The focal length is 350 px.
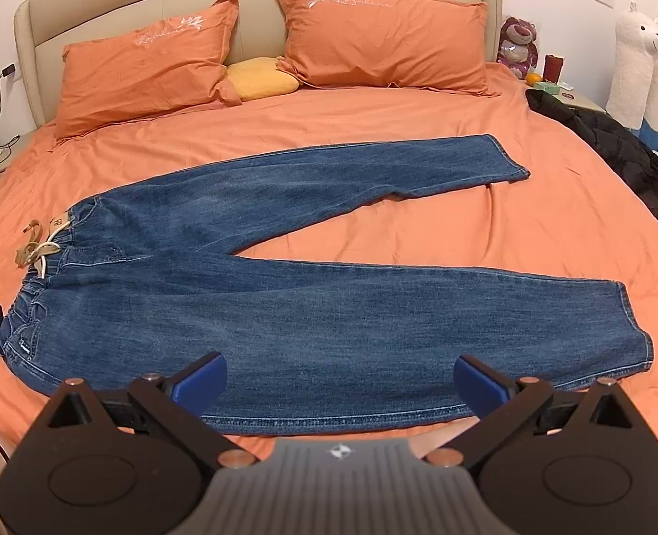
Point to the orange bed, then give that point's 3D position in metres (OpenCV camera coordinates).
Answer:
(558, 218), at (0.425, -0.094, 0.551)

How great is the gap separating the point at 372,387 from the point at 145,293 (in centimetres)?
31.6

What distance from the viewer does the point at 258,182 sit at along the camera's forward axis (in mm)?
607

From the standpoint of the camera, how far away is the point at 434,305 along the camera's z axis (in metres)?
0.421

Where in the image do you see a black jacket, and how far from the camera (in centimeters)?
[620,153], 88.5 centimeters

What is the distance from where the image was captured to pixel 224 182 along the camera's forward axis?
0.605 meters

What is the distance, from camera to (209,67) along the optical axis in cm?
88.9

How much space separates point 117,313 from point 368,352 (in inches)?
13.01

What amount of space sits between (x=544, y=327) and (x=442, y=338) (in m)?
0.148

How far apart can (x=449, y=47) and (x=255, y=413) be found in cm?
110.0

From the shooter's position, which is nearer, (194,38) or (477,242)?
(477,242)

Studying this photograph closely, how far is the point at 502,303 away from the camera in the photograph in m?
0.417

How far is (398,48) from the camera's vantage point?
0.894 meters

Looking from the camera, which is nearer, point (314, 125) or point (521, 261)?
point (521, 261)

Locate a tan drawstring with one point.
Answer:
(33, 251)

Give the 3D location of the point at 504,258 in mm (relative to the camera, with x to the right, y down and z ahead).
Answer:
(262, -13, 483)

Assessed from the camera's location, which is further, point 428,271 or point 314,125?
point 314,125

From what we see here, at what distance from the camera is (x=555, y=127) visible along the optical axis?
81.7cm

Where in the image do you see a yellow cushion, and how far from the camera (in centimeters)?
(261, 79), 93.4 centimeters

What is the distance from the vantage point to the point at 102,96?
0.858 metres

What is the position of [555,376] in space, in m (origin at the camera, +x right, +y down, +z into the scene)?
(0.266, 0.128, 0.339)
